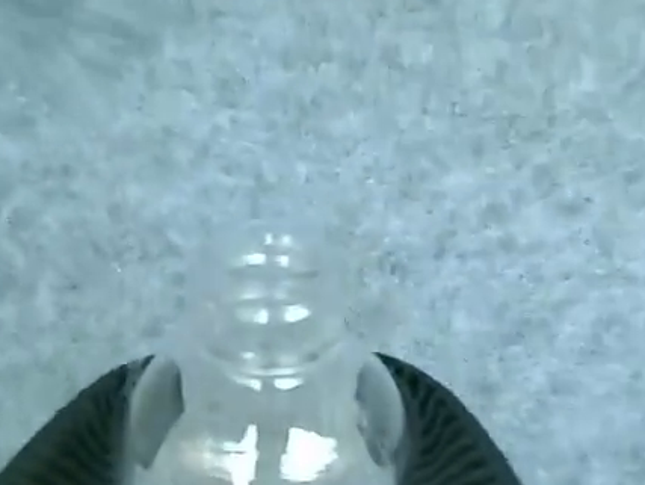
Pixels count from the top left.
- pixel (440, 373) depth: 18.1 cm
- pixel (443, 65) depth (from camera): 14.9 cm
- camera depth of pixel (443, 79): 15.0 cm
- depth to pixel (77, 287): 16.7 cm
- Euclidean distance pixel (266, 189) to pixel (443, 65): 4.8 cm
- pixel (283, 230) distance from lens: 16.2 cm
